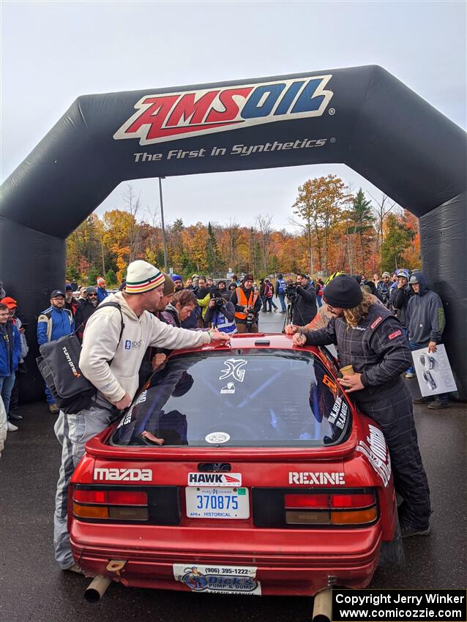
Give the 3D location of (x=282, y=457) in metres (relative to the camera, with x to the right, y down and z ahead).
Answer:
(0.23, 0.68, 2.10)

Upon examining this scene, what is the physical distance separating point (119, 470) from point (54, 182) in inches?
217

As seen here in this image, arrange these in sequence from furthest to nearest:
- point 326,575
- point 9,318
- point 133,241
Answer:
1. point 133,241
2. point 9,318
3. point 326,575

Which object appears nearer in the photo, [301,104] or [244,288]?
[301,104]

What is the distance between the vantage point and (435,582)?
2664 mm

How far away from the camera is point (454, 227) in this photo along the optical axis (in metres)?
6.17

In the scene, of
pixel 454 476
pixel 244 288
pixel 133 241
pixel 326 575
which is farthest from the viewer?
pixel 133 241

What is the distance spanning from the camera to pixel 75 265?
51.2m

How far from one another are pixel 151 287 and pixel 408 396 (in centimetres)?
188

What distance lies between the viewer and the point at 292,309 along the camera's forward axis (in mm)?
9445

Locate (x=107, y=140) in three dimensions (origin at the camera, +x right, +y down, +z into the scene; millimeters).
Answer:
(-1801, -2428, 6414)

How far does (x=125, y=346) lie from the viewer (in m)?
2.79

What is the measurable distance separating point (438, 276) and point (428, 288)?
9.1 inches

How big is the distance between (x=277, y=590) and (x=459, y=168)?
578 centimetres

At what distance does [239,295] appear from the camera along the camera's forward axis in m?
10.3

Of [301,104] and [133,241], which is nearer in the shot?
[301,104]

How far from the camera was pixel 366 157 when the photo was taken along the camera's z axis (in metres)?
6.41

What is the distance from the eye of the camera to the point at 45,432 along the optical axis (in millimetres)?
5789

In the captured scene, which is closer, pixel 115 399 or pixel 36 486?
pixel 115 399

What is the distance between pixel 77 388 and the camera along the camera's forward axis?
2650mm

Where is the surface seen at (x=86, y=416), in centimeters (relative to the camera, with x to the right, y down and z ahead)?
(-90, 65, 277)

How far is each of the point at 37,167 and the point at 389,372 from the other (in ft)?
19.3

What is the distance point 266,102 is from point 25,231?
401 cm
